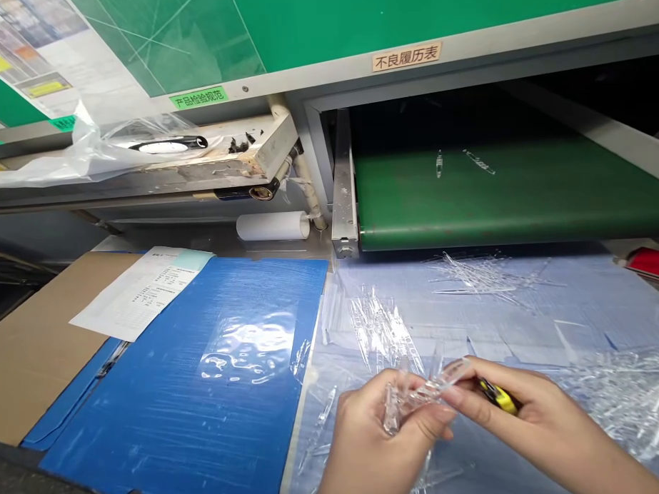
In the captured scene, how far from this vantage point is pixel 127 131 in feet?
1.15

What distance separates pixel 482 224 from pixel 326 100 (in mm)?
357

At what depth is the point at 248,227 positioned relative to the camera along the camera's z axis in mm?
543

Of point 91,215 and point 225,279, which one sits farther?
point 91,215

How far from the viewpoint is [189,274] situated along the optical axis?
21.45 inches

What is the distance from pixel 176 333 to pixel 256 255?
0.880ft

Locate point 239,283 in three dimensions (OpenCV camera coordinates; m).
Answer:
(-0.205, 0.112, 0.498)

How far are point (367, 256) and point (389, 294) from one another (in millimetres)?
122

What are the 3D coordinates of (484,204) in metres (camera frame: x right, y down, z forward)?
(0.240, -0.088, 0.368)

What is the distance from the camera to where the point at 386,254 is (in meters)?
0.49

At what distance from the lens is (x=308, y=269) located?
1.644ft

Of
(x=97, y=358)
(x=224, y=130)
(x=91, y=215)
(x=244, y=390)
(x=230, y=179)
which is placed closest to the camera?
(x=230, y=179)

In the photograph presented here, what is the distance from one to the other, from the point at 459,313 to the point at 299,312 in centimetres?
27.7

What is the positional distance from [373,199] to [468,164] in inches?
8.24

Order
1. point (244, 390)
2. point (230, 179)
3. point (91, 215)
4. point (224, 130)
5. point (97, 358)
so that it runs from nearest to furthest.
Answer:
point (230, 179)
point (244, 390)
point (224, 130)
point (97, 358)
point (91, 215)

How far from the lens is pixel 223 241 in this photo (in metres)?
0.61

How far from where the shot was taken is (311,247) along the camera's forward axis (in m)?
0.55

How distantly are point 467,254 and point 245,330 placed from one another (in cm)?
47.5

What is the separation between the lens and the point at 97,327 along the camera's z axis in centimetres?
46.3

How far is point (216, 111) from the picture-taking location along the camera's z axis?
0.46m

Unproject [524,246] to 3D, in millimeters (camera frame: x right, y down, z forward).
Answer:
(374, 1, 457)

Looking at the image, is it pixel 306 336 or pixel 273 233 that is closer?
pixel 306 336

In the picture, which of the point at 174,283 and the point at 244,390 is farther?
the point at 174,283
